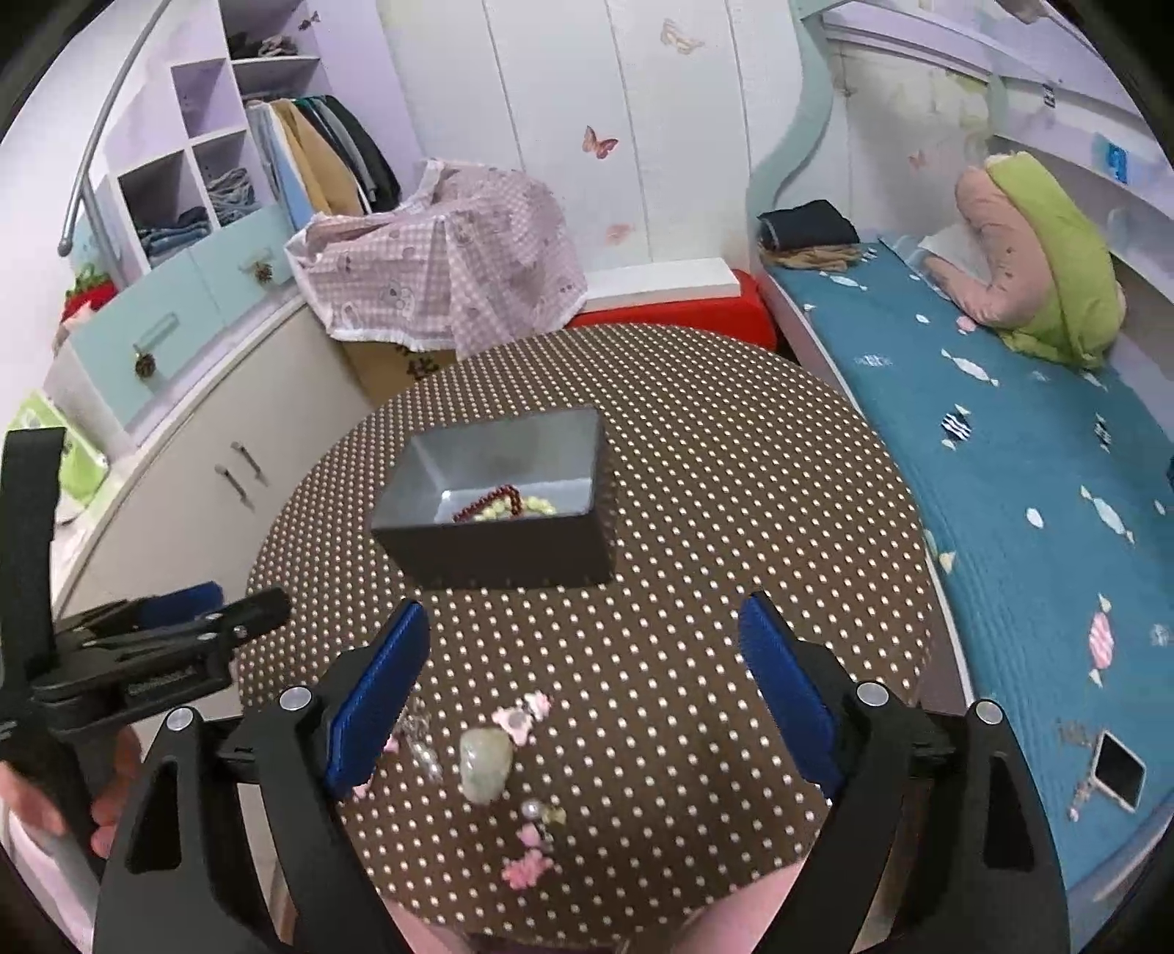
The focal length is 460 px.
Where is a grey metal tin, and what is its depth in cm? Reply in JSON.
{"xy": [507, 547], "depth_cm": 25.2}
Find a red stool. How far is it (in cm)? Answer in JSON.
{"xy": [676, 312], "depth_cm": 132.6}
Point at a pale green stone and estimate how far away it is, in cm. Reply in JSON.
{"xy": [486, 764], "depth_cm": 19.9}
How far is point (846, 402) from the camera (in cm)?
34.0
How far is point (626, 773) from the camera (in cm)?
19.1
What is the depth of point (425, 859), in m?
0.169
